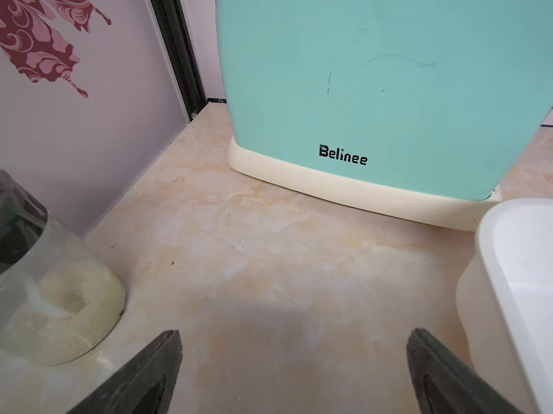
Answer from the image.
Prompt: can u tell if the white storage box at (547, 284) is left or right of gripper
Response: right

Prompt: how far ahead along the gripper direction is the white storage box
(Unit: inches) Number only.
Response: 3

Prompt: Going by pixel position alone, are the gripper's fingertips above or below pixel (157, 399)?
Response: above

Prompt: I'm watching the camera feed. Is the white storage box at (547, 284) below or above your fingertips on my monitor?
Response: above

